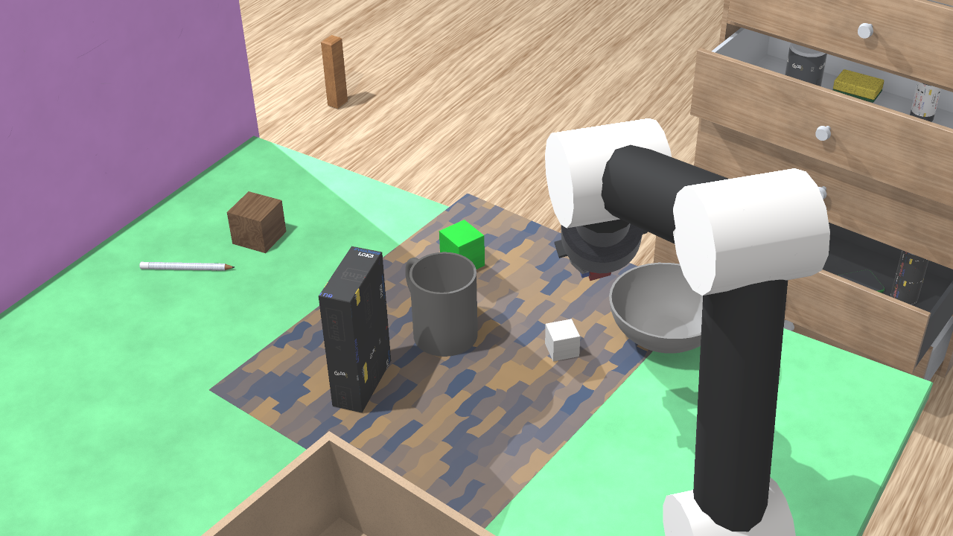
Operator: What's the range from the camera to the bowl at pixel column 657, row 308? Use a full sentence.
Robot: Looking through the camera, the bowl at pixel column 657, row 308 is about 5.0 ft away.
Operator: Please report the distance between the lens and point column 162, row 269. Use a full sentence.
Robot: Measured from the camera, point column 162, row 269 is 5.3 ft away.
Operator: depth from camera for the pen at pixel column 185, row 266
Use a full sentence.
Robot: The z-distance from the camera to the pen at pixel column 185, row 266 is 5.2 ft.
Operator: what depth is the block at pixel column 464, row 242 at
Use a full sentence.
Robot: As far as I can tell, the block at pixel column 464, row 242 is 5.1 ft from the camera.
